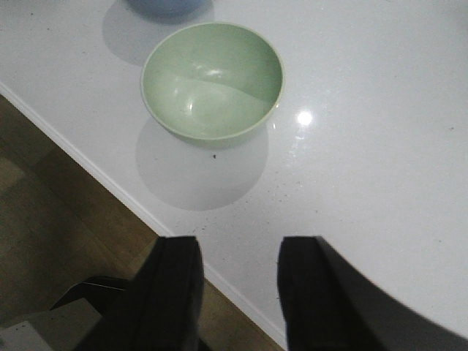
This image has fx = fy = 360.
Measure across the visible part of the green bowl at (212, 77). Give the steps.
True span ≈ 13.0 cm
Edges: (141, 81), (281, 81)
Apparent span = 281 - 141 = 140 px
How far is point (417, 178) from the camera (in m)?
0.352
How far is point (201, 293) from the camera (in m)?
0.105
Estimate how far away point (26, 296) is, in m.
1.019
